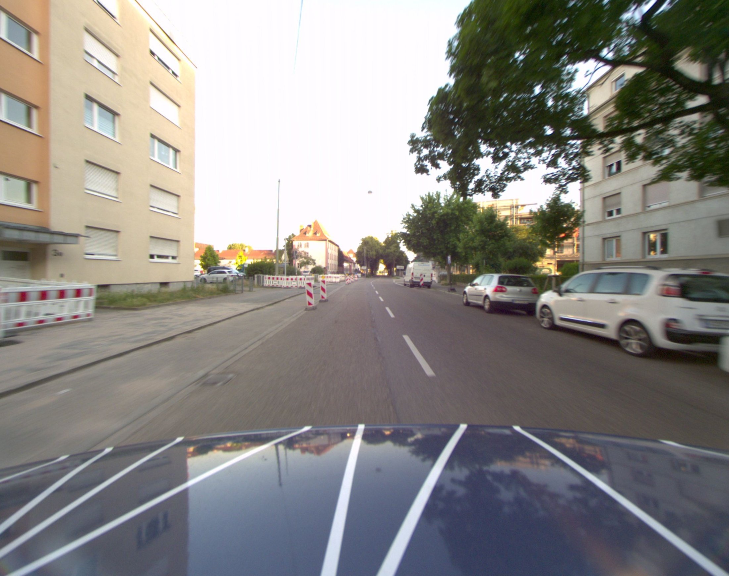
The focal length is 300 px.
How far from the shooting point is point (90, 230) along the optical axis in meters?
12.7

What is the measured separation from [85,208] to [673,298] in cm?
1857

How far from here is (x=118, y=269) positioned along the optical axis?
14073 millimetres

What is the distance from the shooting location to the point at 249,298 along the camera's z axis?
1785cm

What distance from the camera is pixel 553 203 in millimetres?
15077

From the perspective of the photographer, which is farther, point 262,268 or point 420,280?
point 262,268

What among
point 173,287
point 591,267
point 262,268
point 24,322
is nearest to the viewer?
point 24,322

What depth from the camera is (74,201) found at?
467 inches

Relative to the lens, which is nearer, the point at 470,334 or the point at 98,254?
the point at 470,334

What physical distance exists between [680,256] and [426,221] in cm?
2134

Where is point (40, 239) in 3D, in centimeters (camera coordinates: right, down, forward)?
(-1069, -163, 981)

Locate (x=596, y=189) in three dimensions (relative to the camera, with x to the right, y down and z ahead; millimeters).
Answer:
(17693, -7531, 22771)

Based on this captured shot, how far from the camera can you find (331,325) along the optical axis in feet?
32.1

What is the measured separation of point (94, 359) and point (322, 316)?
22.7ft

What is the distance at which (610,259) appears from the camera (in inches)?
872

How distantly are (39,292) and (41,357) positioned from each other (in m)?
5.26

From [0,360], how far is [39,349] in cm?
81

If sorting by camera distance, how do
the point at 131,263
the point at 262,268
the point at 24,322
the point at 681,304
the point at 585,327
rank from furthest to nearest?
the point at 262,268 → the point at 131,263 → the point at 24,322 → the point at 585,327 → the point at 681,304

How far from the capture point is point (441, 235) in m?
33.8

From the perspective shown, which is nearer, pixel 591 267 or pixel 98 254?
pixel 98 254

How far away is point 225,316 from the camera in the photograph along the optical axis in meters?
11.0

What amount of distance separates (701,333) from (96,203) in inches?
756

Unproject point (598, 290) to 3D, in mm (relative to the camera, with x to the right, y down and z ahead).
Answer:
(4995, 44, 6484)
